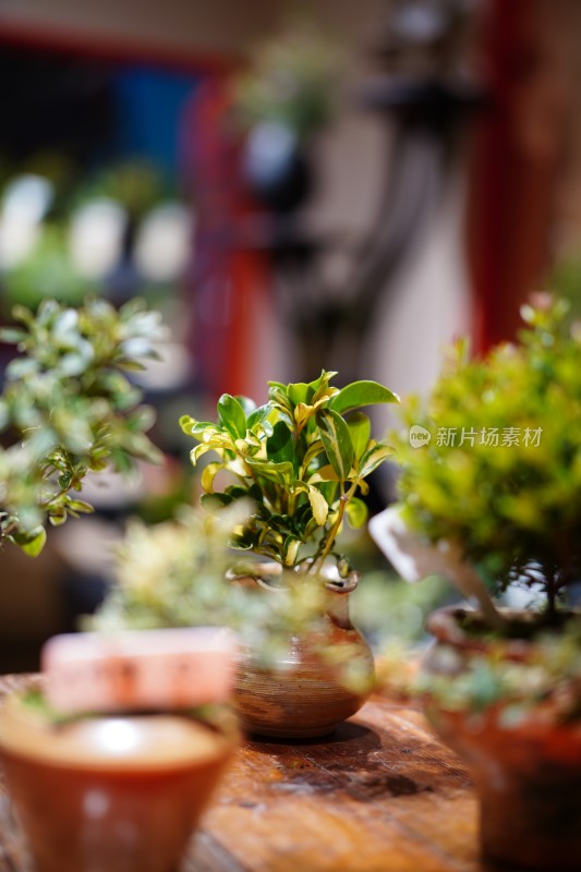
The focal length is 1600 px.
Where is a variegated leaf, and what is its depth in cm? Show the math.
Position in the image: (336, 441)
Opposite edges: (326, 409), (347, 479)
Size in pixels = √((347 − 326)² + (479 − 409)²) = 73 px
Actual size ≈ 4.2 cm
Depth = focal length × actual size / size in pixels = 1600 × 4.2 / 73 = 92.1 cm
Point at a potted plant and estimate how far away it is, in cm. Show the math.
Position in the image: (298, 535)
Opposite edges: (291, 385), (304, 735)
Size in pixels = √((304 − 291)² + (735 − 385)²) = 350 px
Actual size ≈ 20.6 cm
Depth = focal length × actual size / size in pixels = 1600 × 20.6 / 350 = 94.2 cm
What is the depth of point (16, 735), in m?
0.773
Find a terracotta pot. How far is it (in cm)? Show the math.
Position in the image: (305, 677)
Opposite edges: (257, 734), (355, 579)
Size in pixels = √((355 − 257)² + (734 − 579)²) = 183 px
Actual size ≈ 10.7 cm
Depth = focal length × actual size / size in pixels = 1600 × 10.7 / 183 = 93.6 cm
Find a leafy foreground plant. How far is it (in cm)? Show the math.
Position in the image: (201, 586)
Opposite edges: (116, 560), (321, 619)
Size in pixels = √((321 − 116)² + (619 − 560)²) = 213 px
Actual size ≈ 11.2 cm
Depth = focal length × actual size / size in pixels = 1600 × 11.2 / 213 = 84.1 cm
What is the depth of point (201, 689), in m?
0.788
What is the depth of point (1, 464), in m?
0.850
